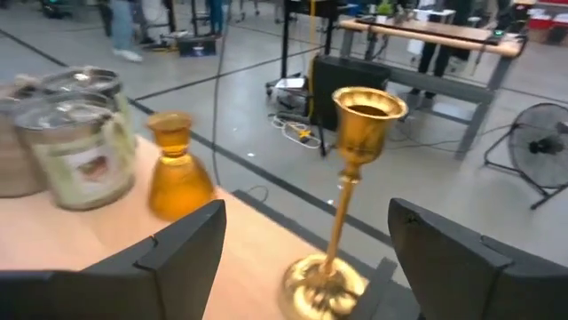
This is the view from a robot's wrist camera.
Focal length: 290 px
**Question:** Given pixel 369,182 and the shelf at 240,258, return the one closer to the camera.
**Answer:** the shelf at 240,258

**Question:** Estimate the distance from the camera to pixel 128,49. (in meters) Roughly is fine.
**Answer:** Approximately 4.3 m.

**Question:** How far is pixel 316,124 from me, looking through this camera (meters)? Roughly is fine.
**Answer:** Approximately 2.6 m.

**Question:** Compute the depth of pixel 211,138 in camera coordinates. (in meters) Roughly is fine.
**Answer:** Around 2.3 m.

